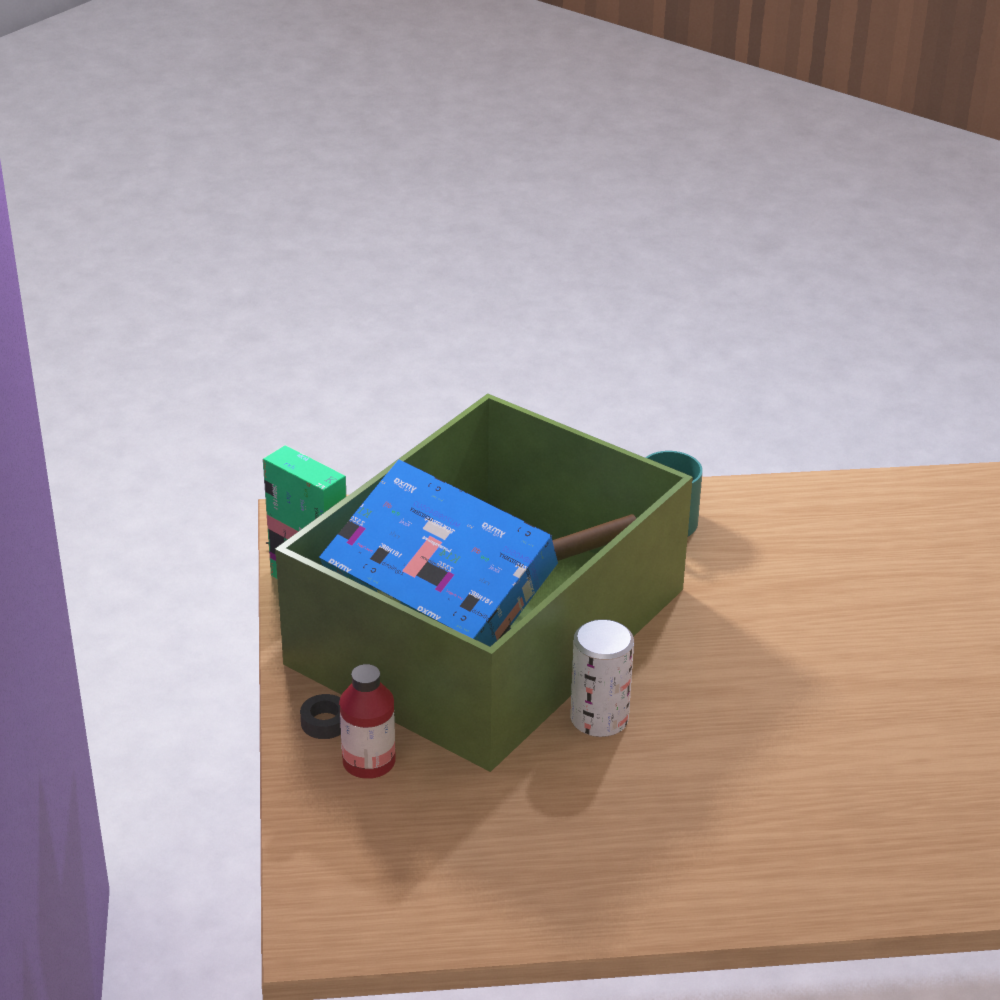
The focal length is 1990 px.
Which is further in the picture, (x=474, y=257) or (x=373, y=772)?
(x=474, y=257)

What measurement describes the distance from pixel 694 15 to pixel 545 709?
3.657 m

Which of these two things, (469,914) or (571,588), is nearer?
(469,914)

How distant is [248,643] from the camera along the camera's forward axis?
3.461 m

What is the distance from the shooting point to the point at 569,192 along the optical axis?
4843mm

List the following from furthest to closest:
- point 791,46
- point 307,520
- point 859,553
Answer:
1. point 791,46
2. point 859,553
3. point 307,520

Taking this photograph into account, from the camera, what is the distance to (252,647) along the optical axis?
11.325 ft

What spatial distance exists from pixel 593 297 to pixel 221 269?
33.39 inches

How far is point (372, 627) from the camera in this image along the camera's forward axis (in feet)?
7.163

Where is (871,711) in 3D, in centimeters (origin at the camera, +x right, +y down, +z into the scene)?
(42.4, 24.1, 226.8)

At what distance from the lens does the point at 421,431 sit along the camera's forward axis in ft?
13.116

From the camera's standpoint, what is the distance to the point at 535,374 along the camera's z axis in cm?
417.5

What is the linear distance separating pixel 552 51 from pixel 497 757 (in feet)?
12.071

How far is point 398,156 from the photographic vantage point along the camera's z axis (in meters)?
4.990

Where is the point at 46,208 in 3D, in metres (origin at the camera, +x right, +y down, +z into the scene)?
(-1.082, -0.695, 4.745)

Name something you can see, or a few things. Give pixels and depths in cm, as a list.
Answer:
- bottle (367,725): 212.4 cm
- can (601,678): 217.2 cm

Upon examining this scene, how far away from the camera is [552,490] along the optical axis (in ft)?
8.159

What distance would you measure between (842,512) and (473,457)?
1.603 ft
